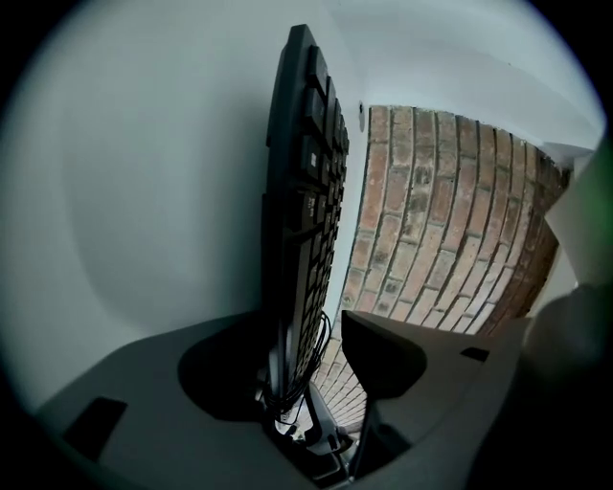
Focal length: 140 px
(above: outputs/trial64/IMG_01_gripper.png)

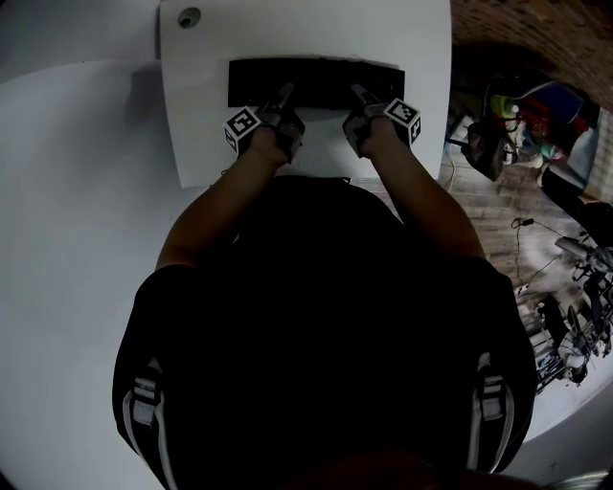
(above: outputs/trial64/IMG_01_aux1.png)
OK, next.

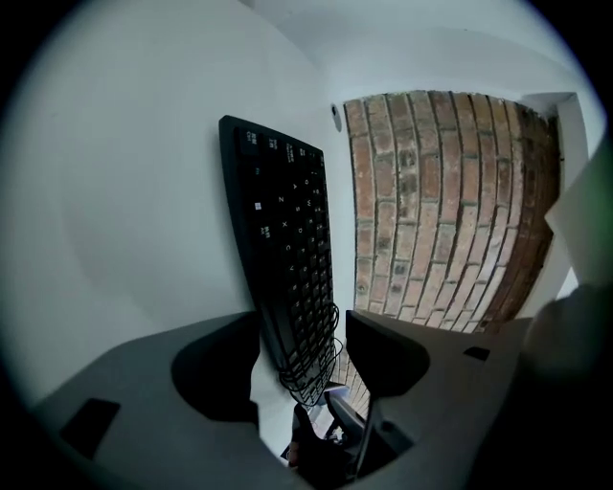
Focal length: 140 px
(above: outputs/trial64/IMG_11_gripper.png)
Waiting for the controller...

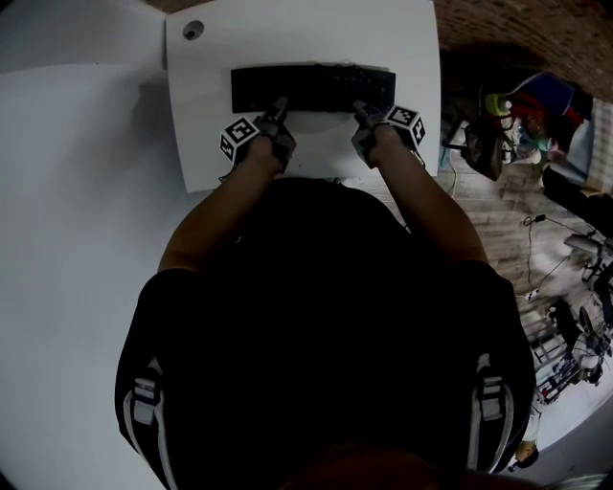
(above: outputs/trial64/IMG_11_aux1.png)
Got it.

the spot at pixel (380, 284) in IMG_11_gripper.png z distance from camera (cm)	57.1
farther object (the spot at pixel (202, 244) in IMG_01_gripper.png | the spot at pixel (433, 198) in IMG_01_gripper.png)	spot at pixel (433, 198) in IMG_01_gripper.png
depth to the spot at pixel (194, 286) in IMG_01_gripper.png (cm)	6.3
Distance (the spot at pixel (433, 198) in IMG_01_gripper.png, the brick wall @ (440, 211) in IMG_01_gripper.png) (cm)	4.8
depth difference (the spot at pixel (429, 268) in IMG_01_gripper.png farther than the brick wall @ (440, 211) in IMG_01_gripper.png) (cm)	6.5
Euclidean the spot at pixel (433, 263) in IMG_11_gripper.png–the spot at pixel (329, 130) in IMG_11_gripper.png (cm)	54.7
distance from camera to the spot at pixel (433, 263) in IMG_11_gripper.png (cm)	43.9
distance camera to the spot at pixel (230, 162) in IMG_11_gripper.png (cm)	8.2
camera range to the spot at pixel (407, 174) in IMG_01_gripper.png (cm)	35.9
